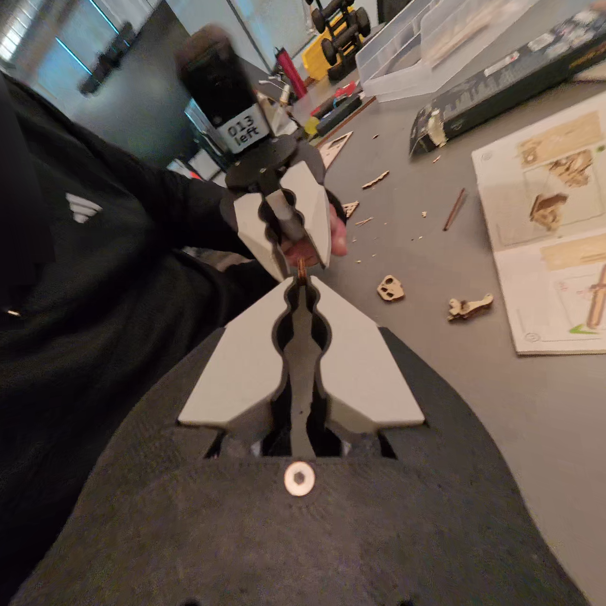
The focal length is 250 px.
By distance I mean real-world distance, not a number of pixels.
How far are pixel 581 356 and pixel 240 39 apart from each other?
5.516 m

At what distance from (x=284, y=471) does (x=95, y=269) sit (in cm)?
25.0

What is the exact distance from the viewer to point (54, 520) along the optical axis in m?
0.167

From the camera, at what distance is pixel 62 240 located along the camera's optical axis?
0.711 ft

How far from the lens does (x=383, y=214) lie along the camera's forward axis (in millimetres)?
321

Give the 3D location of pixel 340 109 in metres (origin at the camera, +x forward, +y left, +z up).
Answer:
(0.666, -0.099, 0.508)

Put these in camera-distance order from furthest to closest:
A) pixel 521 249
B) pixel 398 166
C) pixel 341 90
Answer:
pixel 341 90 > pixel 398 166 > pixel 521 249

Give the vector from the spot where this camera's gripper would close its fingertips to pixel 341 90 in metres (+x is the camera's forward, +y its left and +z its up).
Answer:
(0.648, -0.120, 0.654)

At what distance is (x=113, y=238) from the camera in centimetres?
24.8

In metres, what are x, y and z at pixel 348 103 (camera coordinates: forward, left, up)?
(0.649, -0.116, 0.508)

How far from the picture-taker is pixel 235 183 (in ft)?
0.736

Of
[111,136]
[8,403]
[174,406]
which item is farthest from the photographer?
[111,136]

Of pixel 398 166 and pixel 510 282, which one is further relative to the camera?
pixel 398 166

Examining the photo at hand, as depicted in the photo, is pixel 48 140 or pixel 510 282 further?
pixel 48 140

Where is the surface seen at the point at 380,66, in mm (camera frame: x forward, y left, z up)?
(561, -170, 522)

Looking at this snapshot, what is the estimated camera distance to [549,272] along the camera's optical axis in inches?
6.60

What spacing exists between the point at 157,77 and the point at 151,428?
13.519 feet

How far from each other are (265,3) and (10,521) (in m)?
5.563

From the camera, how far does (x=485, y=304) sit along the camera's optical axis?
6.90 inches

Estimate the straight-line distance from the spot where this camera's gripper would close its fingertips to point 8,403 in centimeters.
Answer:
19.5

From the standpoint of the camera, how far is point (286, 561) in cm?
4.0

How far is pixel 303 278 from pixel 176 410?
0.094 metres

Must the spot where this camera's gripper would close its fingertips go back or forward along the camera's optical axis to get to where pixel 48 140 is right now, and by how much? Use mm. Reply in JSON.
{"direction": "forward", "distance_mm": 101}

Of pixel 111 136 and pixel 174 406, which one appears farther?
pixel 111 136

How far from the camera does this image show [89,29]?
11.071 ft

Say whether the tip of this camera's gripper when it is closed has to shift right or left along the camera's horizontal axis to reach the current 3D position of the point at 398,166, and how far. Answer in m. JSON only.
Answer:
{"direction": "right", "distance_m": 0.138}

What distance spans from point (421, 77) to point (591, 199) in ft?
1.360
